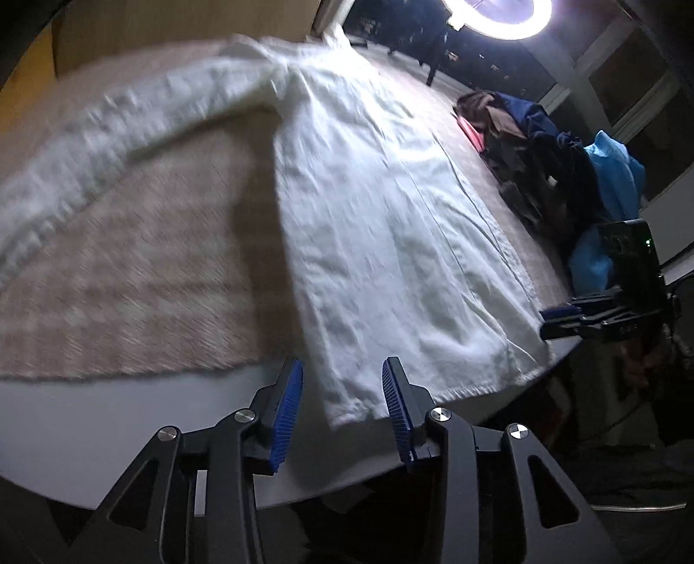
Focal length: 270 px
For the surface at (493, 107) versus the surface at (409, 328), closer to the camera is the surface at (409, 328).
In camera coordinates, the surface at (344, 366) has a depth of 4.9 in.
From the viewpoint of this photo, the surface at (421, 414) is 3.0 in away.
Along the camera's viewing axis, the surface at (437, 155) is 10.2 in out.
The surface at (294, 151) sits 6.8 in from the camera.
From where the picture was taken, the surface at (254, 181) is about 6.8 in away.
